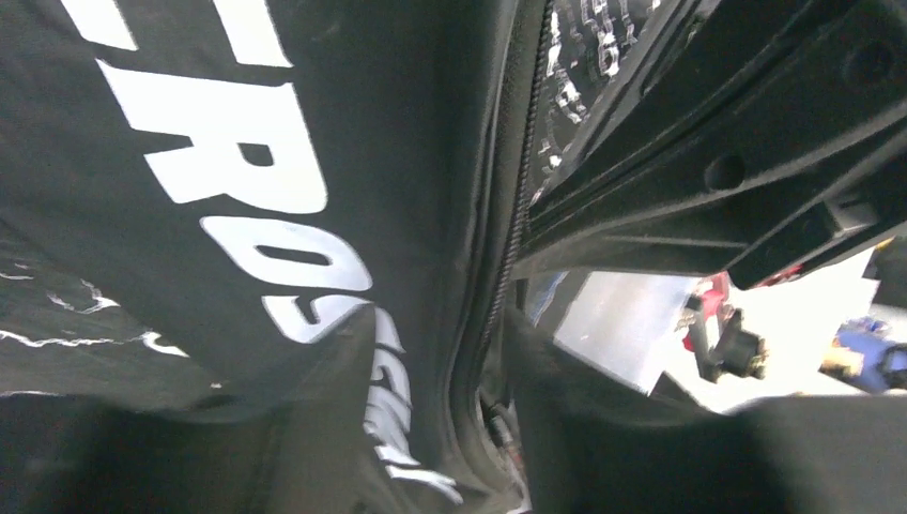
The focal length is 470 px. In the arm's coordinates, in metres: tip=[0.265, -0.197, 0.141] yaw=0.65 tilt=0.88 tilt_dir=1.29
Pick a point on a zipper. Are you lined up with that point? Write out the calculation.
Zipper: pixel (521, 209)
Going straight down, the gripper lands at: (316, 251)
Offset right in the image: about 0.021 m
Offset up in the image: about 0.034 m
Image right, in the arm's axes = (cos(yaw), sin(yaw)) = (cos(0.65), sin(0.65)) = (0.796, 0.605)
Image up, in the arm's axes = (-sin(yaw), cos(yaw)) = (-0.605, 0.796)
Move = offset right * image right + offset up * image up = 0.021 * (0.796, 0.605) + 0.034 * (-0.605, 0.796) = (-0.004, 0.040) m
Target = tip + move = (0.265, -0.197) + (-0.004, 0.040) = (0.261, -0.157) m
Distance to move = sqrt((-0.004)^2 + 0.040^2) = 0.040 m
Lined up (within 0.02 m)? 0.040 >= 0.02, so no
